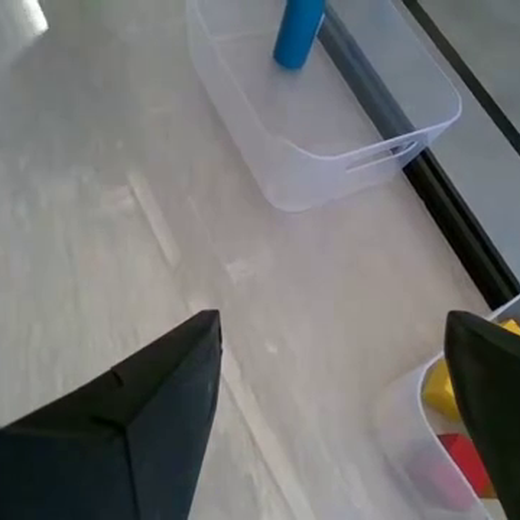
* **the blue cylinder vertical displacement from gripper boresight, wrist camera (cm):** up by 9.5
* **the blue cylinder side-to-side offset relative to the gripper (cm):** left by 0.2
* **TCP to the blue cylinder along tool axis (cm):** 32.1
